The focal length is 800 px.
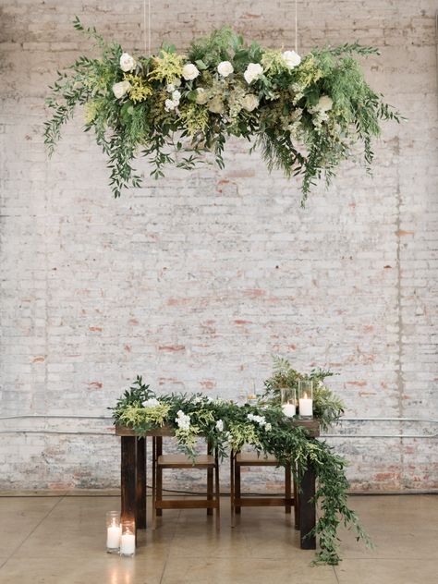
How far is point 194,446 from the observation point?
6.70m

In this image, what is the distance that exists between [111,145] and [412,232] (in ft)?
11.3

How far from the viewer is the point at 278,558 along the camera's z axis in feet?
15.6

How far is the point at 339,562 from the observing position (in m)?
4.64

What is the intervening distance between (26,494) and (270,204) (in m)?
3.23

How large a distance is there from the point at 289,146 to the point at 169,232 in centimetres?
272

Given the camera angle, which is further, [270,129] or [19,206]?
[19,206]

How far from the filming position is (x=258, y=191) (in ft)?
22.8

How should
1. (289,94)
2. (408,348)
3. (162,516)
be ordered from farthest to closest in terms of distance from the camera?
(408,348)
(162,516)
(289,94)

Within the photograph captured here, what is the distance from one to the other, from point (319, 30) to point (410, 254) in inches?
83.2

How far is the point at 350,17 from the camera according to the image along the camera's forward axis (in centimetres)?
697

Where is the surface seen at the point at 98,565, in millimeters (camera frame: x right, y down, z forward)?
(-700, 1584, 4621)

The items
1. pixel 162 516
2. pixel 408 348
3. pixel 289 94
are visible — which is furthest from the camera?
pixel 408 348

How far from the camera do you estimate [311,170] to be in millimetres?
4297

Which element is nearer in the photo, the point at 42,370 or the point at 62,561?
the point at 62,561

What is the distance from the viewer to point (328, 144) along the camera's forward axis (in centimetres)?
424

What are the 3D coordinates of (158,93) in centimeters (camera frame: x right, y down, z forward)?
(-30, -100, 401)

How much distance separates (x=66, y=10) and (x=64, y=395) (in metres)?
3.39

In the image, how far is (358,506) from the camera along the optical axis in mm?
6234

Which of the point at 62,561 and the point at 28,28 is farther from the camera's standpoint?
the point at 28,28

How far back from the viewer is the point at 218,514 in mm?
5750

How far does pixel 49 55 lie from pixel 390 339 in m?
3.89

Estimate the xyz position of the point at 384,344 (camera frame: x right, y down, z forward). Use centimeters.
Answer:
(143, 45, 687)
